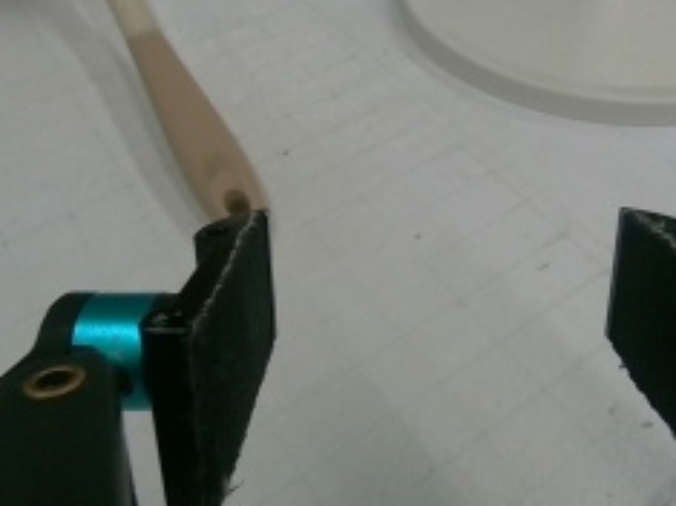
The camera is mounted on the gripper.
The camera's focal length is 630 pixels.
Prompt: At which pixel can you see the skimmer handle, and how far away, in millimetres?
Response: (x=191, y=130), 243 mm

